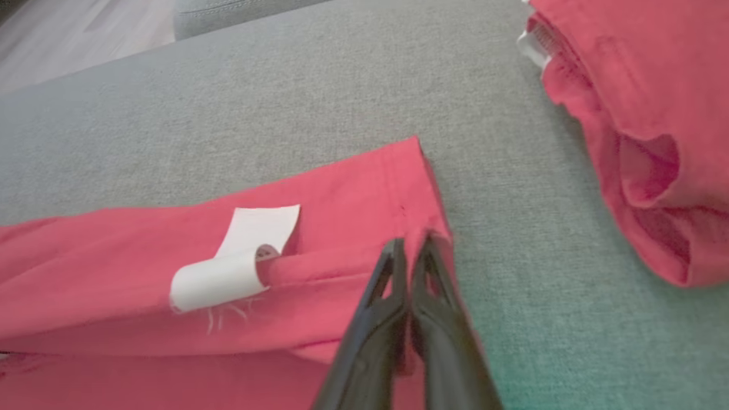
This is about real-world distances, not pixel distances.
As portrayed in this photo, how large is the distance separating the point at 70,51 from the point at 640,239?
1.901 meters

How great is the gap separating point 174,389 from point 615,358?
151 mm

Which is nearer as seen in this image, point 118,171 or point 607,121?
point 607,121

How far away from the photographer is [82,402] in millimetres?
147

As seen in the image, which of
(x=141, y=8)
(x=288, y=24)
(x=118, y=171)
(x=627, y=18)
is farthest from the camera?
(x=141, y=8)

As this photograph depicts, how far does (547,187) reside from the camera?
0.493ft

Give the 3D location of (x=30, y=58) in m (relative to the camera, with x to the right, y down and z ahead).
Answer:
(-1.307, -0.576, 1.582)

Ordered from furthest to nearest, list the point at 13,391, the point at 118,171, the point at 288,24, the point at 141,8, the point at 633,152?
the point at 141,8 > the point at 288,24 > the point at 118,171 > the point at 13,391 > the point at 633,152

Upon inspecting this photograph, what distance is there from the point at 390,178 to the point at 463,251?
0.132 ft

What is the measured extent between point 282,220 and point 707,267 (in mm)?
141

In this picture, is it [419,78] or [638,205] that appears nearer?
[638,205]

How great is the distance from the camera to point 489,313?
0.426 ft

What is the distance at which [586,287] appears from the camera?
0.125 meters

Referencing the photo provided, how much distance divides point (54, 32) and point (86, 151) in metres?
1.918

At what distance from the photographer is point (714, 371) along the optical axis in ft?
0.335

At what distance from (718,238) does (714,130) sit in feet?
0.109

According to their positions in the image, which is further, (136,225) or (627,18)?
(136,225)

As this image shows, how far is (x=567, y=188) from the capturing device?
5.80 inches

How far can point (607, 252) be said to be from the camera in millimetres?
129

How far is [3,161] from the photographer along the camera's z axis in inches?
11.28

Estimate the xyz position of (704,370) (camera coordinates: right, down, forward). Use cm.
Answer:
(10.6, 5.2, 10.3)

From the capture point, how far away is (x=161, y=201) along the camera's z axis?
0.673 ft

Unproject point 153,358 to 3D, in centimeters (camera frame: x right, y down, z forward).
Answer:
(-7.8, 5.7, 14.5)
